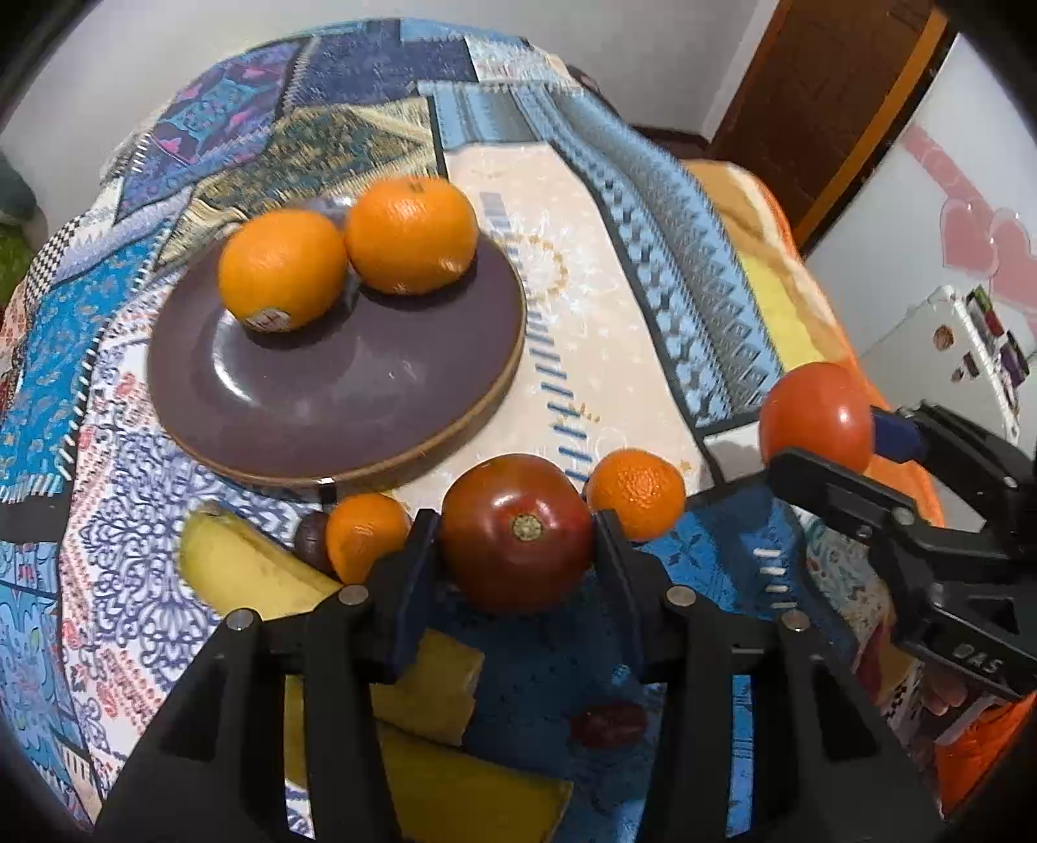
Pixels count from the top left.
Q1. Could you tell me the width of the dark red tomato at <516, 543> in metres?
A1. 0.044m

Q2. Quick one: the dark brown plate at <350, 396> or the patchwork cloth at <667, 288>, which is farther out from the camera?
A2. The patchwork cloth

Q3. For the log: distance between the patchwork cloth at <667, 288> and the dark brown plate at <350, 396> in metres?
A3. 0.179m

